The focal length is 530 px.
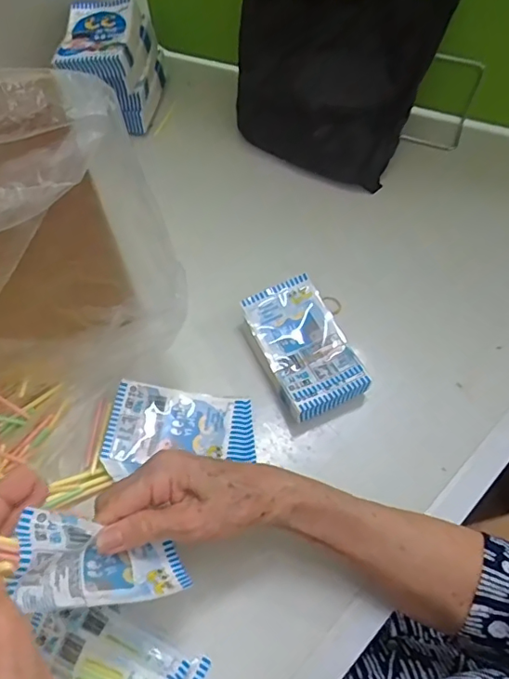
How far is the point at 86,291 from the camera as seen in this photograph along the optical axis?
359mm

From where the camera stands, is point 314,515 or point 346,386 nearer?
point 314,515

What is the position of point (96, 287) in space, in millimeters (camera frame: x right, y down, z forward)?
(-106, -35, 356)

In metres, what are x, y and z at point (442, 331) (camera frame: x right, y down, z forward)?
(0.290, -0.012, 0.820)

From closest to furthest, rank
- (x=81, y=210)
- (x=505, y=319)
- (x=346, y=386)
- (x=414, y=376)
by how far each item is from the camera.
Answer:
(x=81, y=210) → (x=346, y=386) → (x=505, y=319) → (x=414, y=376)

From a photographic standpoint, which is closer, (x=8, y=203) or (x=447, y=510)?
(x=8, y=203)

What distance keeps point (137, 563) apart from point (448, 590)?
200 mm

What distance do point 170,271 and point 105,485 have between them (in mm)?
176

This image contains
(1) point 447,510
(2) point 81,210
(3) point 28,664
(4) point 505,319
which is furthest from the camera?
(1) point 447,510

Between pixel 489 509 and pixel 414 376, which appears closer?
pixel 414 376

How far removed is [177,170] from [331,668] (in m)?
0.653

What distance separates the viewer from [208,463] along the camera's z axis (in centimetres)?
33.3

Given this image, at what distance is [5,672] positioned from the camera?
0.231m

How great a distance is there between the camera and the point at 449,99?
0.638 m

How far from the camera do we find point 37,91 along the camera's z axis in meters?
0.241

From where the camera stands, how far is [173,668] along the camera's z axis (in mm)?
353

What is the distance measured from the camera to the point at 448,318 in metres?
0.794

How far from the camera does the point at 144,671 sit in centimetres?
34.7

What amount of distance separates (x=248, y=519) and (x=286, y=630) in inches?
4.13

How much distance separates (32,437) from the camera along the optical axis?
42.8 centimetres

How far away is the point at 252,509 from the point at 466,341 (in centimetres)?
57.5

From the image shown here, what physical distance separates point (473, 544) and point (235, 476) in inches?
6.57

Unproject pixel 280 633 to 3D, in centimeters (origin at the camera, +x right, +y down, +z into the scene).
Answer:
(1.8, 20.5, 37.1)
